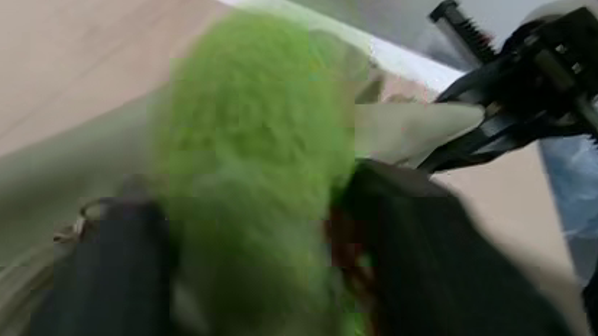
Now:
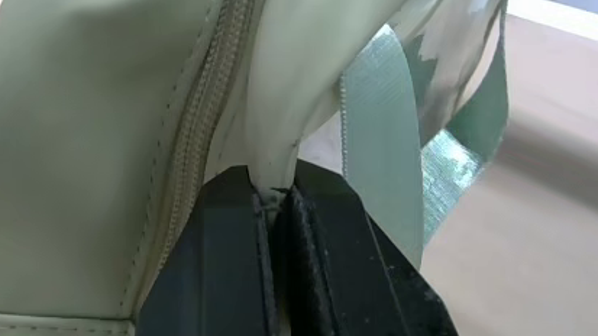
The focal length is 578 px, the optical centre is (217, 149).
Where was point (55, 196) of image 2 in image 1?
out of view
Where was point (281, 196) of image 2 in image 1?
out of view
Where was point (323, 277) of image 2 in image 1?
on the gripper
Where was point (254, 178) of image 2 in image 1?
out of view
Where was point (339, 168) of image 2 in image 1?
out of view
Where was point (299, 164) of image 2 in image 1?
out of view
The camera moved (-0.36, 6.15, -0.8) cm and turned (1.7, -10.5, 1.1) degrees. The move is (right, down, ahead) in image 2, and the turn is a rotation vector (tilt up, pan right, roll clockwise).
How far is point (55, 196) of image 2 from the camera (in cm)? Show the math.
Match in image 1: out of view, so can't triangulate
Estimated depth ~ 11.3 cm
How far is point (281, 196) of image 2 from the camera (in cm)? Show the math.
Match in image 1: out of view, so can't triangulate
Estimated depth ~ 8.8 cm
